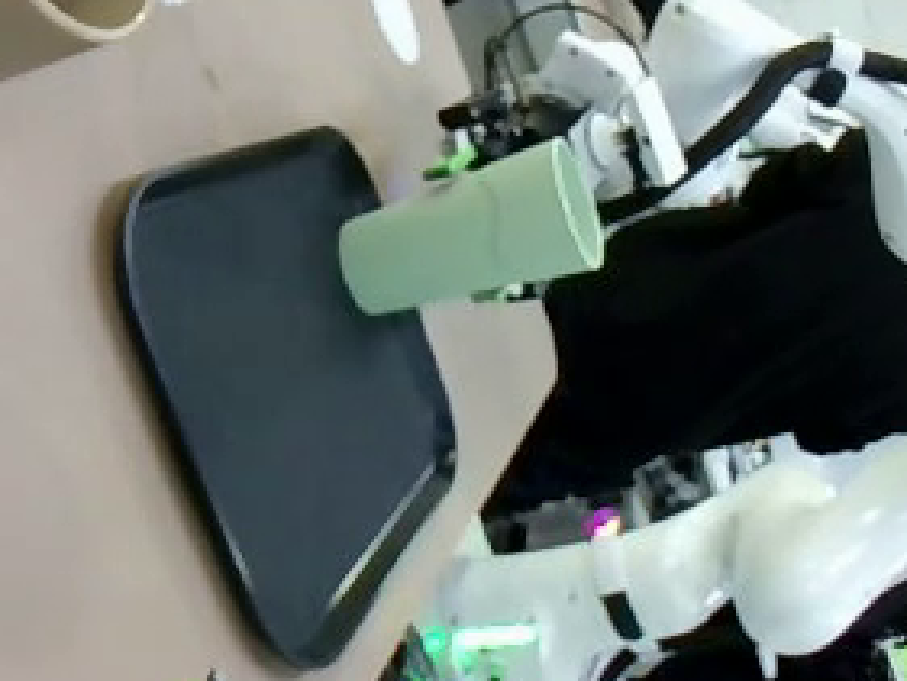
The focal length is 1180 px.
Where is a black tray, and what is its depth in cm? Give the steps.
Location: (308, 417)
Edges: (218, 159), (370, 601)
Size in pixels = √((370 - 218)² + (601 - 159)²) = 467 px
Real size ≈ 26.3 cm
Distance from the camera = focal length · real size / size in pixels = 1180 · 26.3 / 467 = 66.5 cm
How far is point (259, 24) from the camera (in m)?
0.754
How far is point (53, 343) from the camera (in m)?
0.467
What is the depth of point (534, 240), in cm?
72.2
